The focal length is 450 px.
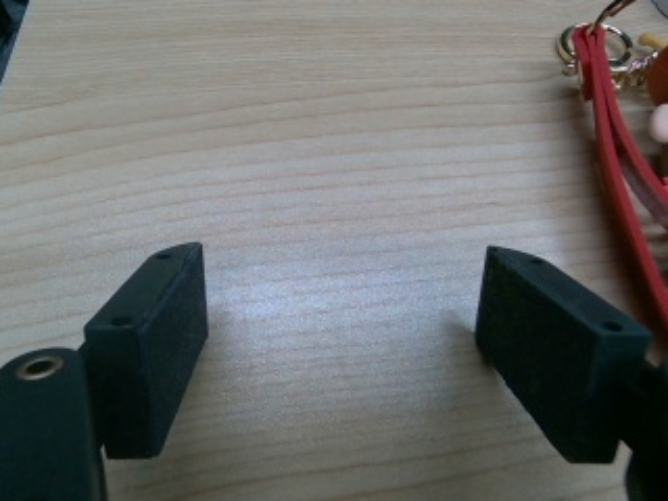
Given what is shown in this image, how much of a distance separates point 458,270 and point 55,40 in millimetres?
156

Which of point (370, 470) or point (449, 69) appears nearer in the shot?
point (370, 470)

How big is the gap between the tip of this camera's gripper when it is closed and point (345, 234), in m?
0.014

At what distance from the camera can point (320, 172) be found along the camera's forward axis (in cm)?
13.1

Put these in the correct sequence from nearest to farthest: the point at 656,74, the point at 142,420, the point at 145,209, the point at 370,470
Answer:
the point at 142,420 < the point at 370,470 < the point at 145,209 < the point at 656,74

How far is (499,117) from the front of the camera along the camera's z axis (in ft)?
0.483

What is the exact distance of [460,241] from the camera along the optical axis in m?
0.122

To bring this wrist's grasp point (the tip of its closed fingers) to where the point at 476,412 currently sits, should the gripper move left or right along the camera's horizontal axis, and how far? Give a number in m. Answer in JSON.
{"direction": "right", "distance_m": 0.030}

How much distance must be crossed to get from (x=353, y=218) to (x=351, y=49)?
0.235 ft

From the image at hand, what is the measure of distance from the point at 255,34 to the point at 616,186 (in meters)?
0.124

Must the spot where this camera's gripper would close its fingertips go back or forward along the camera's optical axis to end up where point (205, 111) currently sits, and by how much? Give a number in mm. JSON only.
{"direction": "forward", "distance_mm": 25}

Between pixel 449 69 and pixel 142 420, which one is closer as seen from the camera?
pixel 142 420

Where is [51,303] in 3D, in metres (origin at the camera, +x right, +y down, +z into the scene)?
(-0.068, 0.013, 0.104)

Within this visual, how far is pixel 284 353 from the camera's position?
0.103 m

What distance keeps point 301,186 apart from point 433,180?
38 mm

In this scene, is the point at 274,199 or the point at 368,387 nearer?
the point at 368,387

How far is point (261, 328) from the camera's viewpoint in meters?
0.106

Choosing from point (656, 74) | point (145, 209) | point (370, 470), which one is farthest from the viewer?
point (656, 74)

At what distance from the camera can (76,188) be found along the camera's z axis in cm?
12.1

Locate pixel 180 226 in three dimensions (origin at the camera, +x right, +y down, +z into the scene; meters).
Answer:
(-0.041, -0.006, 0.118)

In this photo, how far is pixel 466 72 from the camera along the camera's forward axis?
15.7cm

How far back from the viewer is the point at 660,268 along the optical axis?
0.119 meters

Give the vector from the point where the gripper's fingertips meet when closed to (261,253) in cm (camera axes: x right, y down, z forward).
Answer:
(-2.0, -0.7, 0.2)

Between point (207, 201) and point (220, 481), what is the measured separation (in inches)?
2.74

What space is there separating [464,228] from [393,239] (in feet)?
0.065

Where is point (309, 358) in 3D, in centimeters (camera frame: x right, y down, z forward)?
(-0.6, 2.5, 10.3)

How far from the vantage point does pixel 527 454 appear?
0.318 feet
